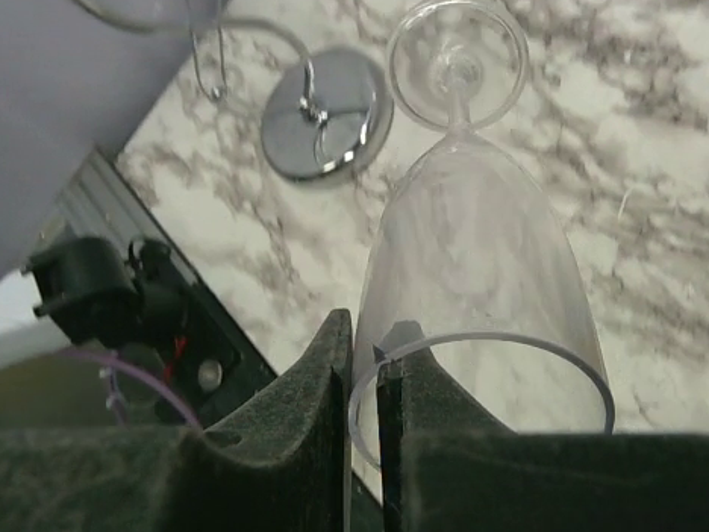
> how about the spot at x=44, y=288, is it farther than 50 inches from the camera
No
> How far from the spot at x=215, y=175 is the spot at x=365, y=35?
Around 8.7 inches, point to point.
> does the camera sit more than 2 inches from the spot at x=618, y=469
No
> What's the z-distance of the spot at x=215, y=175 from the camera?
It's roughly 26.0 inches from the lens.
